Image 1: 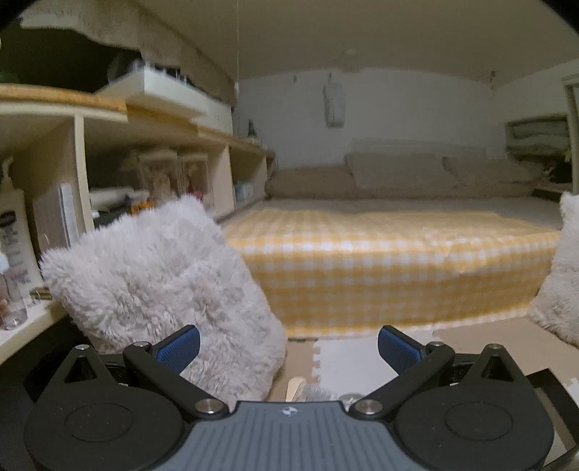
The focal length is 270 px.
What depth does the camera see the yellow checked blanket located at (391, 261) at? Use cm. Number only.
50.6
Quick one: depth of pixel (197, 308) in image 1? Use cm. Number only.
34.0
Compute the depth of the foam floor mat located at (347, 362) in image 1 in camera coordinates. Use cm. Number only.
51.6
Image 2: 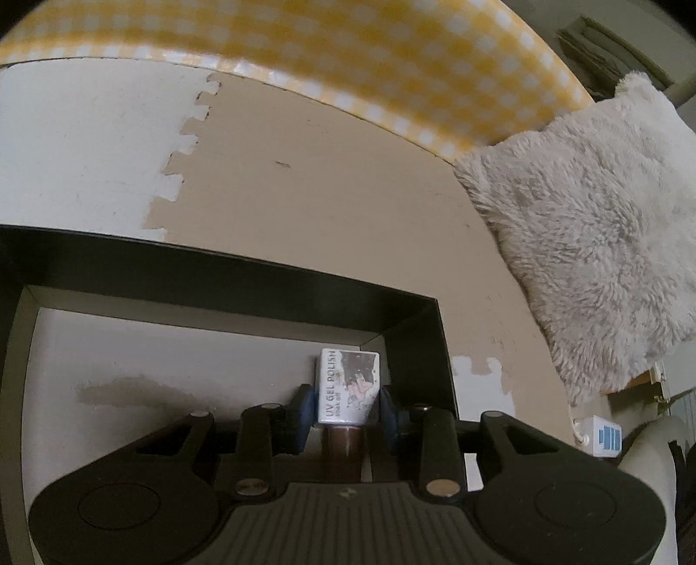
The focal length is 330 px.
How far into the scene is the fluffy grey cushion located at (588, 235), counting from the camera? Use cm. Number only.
26.4
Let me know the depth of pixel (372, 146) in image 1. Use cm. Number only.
174.1
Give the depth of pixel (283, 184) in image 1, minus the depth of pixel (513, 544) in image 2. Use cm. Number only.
151.9
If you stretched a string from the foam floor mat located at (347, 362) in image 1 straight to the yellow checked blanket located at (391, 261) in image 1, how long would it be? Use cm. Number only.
22.2
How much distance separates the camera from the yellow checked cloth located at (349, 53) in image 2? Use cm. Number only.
24.2
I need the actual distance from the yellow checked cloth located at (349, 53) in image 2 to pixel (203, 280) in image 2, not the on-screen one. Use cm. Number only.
28.3
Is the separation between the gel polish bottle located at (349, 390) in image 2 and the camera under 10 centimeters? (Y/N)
N
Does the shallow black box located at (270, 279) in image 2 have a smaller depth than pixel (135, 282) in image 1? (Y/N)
Y
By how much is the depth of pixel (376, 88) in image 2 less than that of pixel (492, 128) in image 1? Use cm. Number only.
121.7
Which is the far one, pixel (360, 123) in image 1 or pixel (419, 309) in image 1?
pixel (360, 123) in image 1
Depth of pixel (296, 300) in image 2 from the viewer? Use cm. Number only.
13.8
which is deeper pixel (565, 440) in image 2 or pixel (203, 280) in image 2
pixel (565, 440) in image 2
